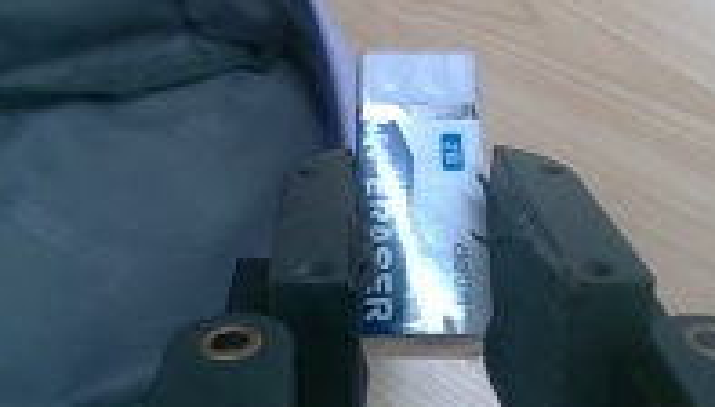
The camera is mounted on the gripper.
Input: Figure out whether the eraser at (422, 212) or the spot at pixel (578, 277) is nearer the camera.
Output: The spot at pixel (578, 277), I think.
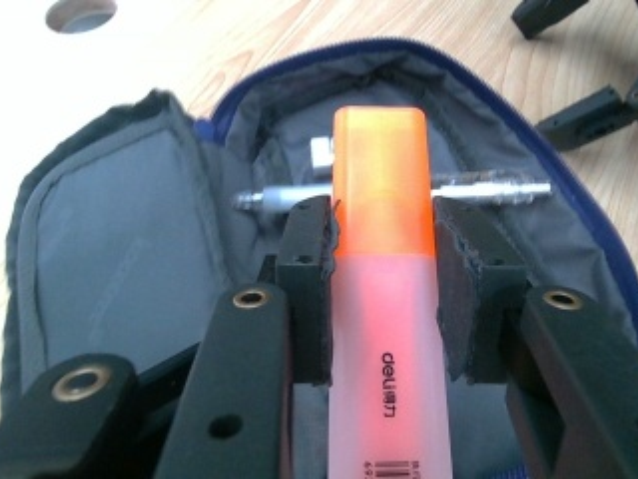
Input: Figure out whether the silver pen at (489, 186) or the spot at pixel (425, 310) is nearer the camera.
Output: The spot at pixel (425, 310), I think.
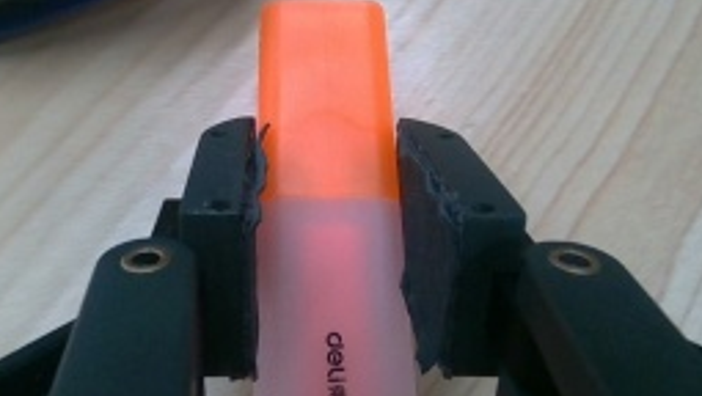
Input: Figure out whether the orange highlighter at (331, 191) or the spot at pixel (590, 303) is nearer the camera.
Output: The spot at pixel (590, 303), I think.
